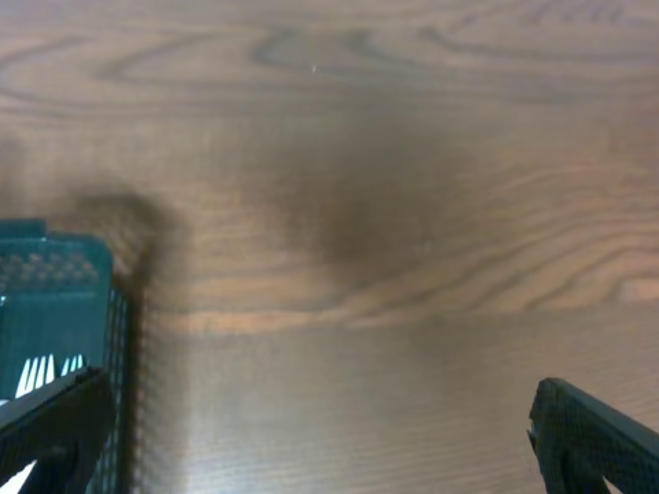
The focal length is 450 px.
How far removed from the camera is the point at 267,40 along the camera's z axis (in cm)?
42.3

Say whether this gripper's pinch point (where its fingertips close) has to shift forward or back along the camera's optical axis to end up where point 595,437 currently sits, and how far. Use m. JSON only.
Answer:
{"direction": "back", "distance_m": 0.020}

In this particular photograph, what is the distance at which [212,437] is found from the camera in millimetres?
306

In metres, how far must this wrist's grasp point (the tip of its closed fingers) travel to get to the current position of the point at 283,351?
0.240

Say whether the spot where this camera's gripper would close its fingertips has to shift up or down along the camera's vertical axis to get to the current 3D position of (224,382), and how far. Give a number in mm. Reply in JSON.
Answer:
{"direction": "down", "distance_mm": 63}

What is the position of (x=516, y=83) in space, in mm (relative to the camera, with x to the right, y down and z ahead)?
(180, -158, 430)

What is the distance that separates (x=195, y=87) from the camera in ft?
1.309

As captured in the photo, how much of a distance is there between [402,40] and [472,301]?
262 mm

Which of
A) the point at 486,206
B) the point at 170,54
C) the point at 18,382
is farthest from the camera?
the point at 170,54

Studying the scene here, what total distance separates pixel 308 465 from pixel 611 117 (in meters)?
0.411

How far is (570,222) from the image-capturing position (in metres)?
0.384

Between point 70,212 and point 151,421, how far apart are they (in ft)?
0.583

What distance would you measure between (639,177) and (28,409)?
47.6 centimetres

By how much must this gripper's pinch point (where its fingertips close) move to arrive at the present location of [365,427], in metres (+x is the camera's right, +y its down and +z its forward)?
(0.028, 0.093, 0.221)

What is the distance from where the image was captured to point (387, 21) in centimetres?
44.2

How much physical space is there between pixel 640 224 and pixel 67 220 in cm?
47.9

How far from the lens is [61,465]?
0.080m

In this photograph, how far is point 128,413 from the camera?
306mm

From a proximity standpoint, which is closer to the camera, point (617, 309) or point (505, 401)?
point (505, 401)

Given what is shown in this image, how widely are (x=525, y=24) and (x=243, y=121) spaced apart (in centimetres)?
30.6

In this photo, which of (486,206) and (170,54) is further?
(170,54)

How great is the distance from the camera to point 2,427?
69 millimetres

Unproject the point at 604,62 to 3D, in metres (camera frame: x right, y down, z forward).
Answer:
(0.275, -0.185, 0.447)

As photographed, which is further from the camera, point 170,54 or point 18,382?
point 170,54

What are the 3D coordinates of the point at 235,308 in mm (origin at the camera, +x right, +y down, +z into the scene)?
(-71, 46, 336)

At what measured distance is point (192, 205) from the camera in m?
0.361

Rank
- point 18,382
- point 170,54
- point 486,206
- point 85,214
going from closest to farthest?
point 18,382, point 85,214, point 486,206, point 170,54
